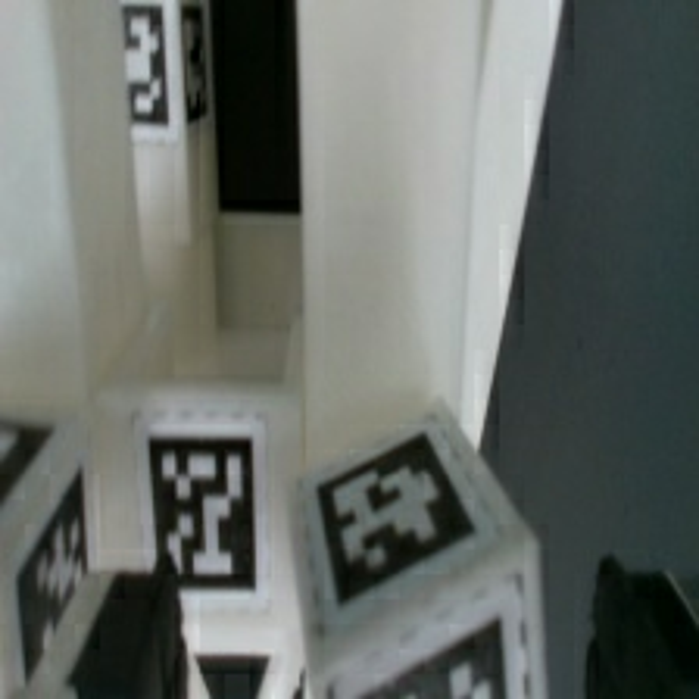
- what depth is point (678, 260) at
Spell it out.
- one hundred ninety-five millimetres
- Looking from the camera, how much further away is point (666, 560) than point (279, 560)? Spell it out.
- one hundred twenty-seven millimetres
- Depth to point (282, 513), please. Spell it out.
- ninety-seven millimetres
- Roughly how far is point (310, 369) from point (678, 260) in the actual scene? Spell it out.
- one hundred seventy-one millimetres
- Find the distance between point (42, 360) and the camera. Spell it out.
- eighty-two millimetres
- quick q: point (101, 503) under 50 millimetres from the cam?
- no
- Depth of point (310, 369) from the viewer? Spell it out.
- ninety-three millimetres
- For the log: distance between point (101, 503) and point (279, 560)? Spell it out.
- thirty-four millimetres
